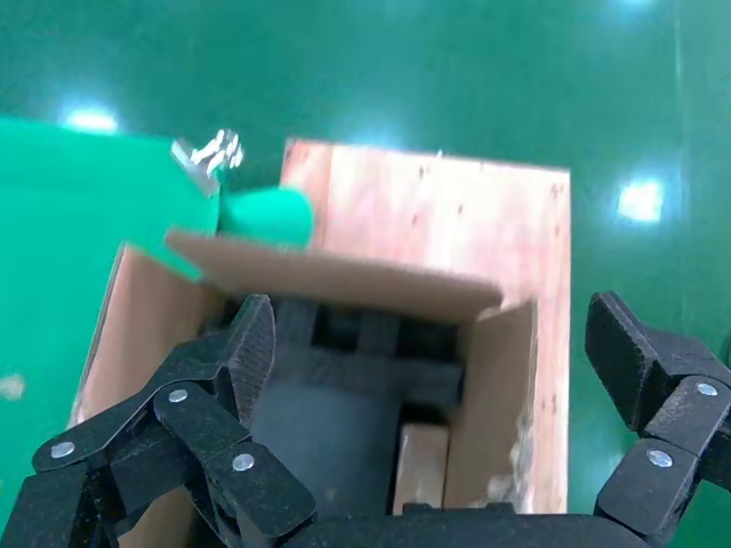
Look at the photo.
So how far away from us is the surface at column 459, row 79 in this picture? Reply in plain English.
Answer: The camera is 563 millimeters from the surface at column 459, row 79.
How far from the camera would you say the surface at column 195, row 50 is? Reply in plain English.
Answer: Its depth is about 565 millimeters.
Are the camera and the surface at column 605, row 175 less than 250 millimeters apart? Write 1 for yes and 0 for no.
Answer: 0
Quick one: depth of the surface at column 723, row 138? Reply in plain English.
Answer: Maybe 554 millimeters.
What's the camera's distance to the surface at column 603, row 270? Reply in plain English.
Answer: Its depth is about 533 millimeters.
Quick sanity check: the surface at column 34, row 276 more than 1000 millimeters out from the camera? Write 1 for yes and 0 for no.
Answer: 0
